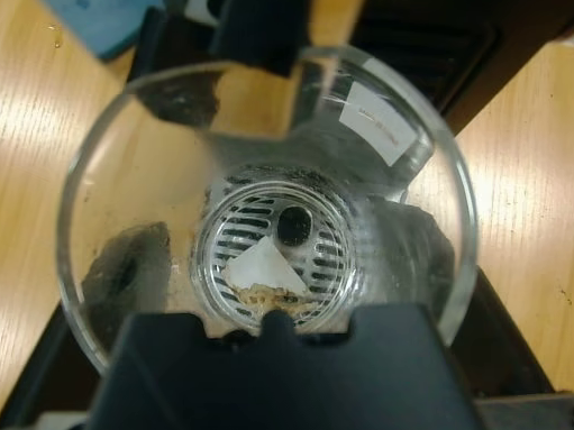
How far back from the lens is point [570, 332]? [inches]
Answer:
5.8 inches
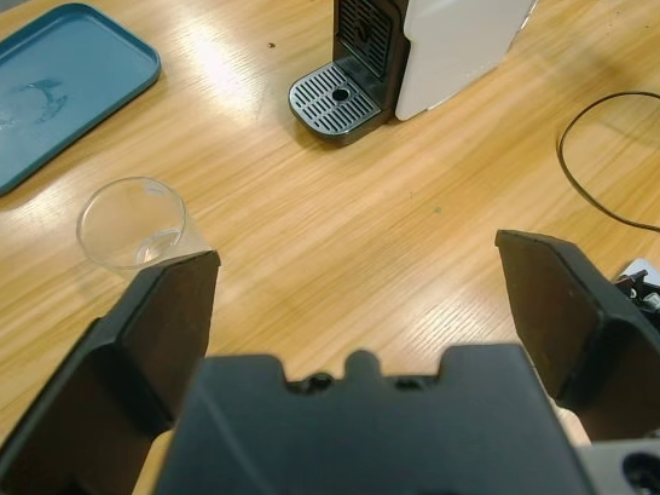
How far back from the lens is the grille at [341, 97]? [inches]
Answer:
15.4 inches
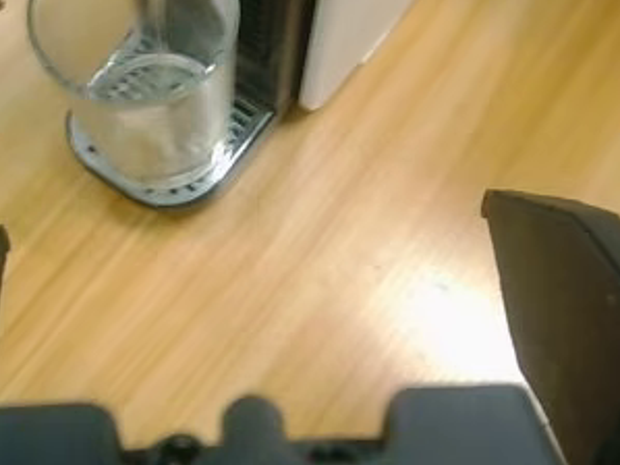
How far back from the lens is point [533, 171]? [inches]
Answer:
13.1 inches
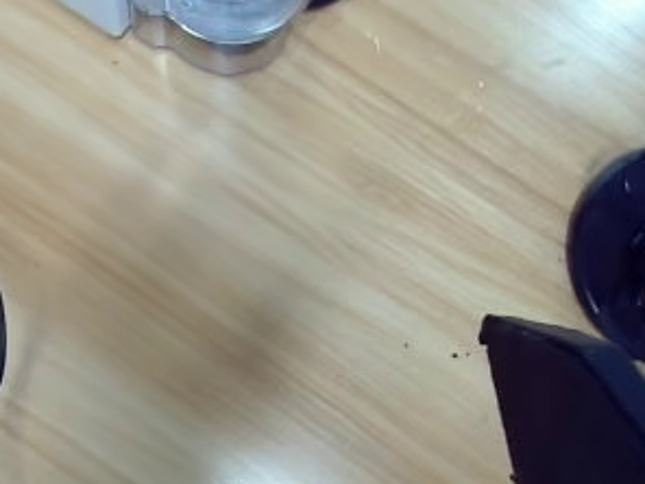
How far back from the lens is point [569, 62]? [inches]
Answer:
14.4 inches
